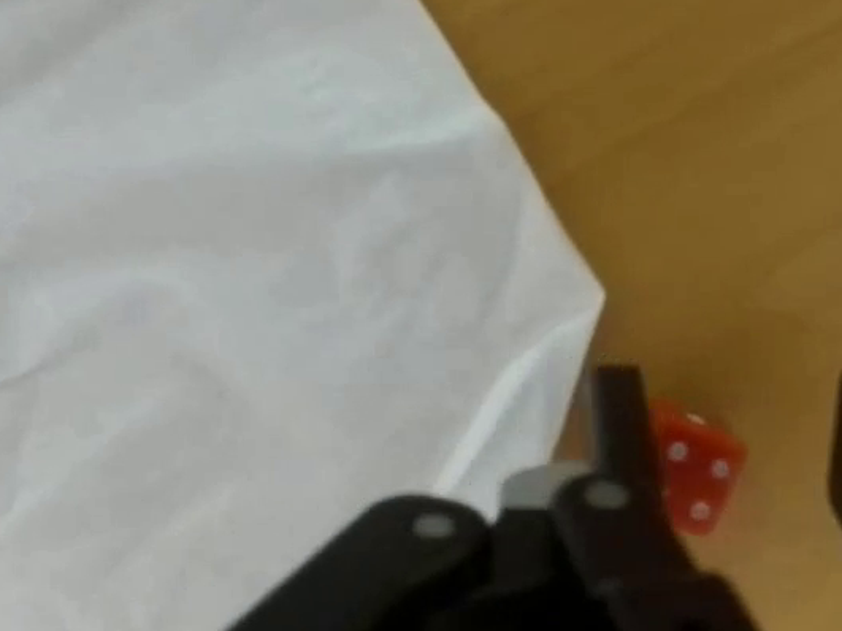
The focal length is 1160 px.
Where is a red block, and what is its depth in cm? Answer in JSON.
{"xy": [700, 473], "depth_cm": 18.2}
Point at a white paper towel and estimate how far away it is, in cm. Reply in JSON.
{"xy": [61, 224], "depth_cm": 18.0}
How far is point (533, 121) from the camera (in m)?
0.18
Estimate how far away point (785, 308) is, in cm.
19.0
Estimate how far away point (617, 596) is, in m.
0.10
